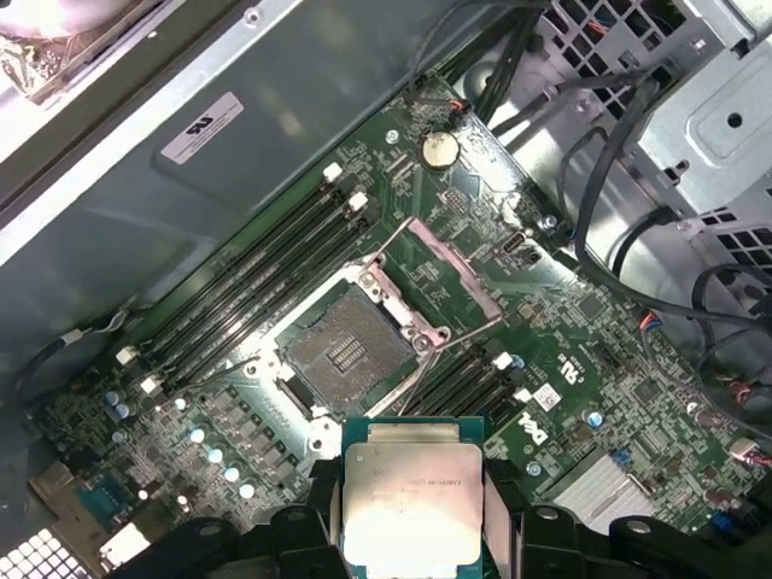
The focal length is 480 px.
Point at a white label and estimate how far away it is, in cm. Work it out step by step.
Pixel: (226, 109)
Edge pixels: (170, 159), (236, 99)
Apparent size = sqrt((236 - 170)**2 + (159 - 99)**2) = 89 px
Actual size ~ 3.0 cm
Depth = focal length * actual size / apparent size = 480 * 3.0 / 89 = 16.2 cm
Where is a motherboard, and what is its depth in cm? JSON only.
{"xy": [408, 284], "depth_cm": 27.2}
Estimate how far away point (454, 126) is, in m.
0.27
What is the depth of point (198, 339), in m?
0.27
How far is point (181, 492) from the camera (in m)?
0.27
